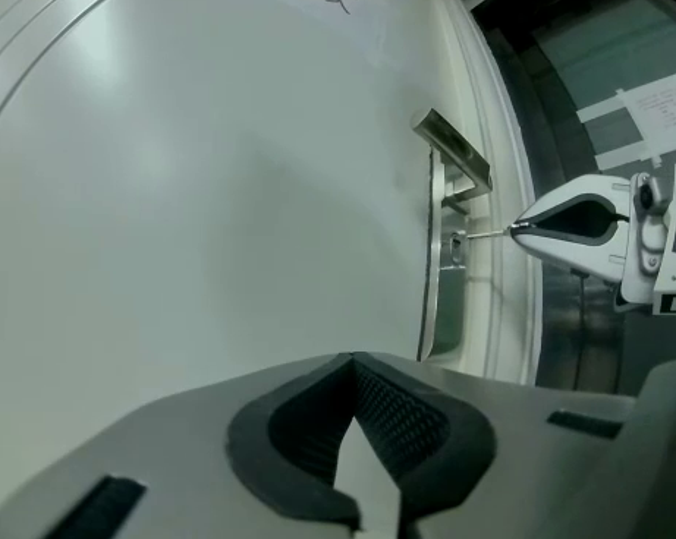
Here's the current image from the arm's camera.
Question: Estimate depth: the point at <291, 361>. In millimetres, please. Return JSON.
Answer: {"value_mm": 156}

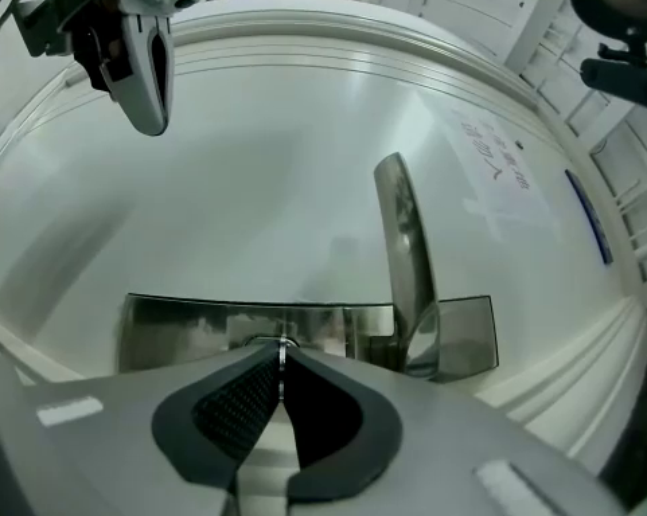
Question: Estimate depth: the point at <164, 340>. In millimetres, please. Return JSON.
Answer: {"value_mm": 119}

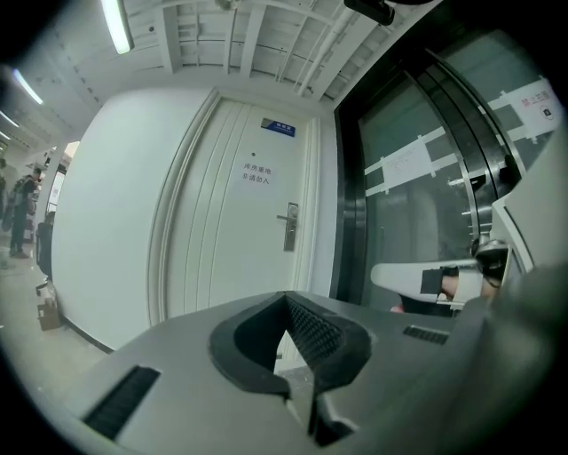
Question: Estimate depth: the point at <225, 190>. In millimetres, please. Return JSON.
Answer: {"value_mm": 816}

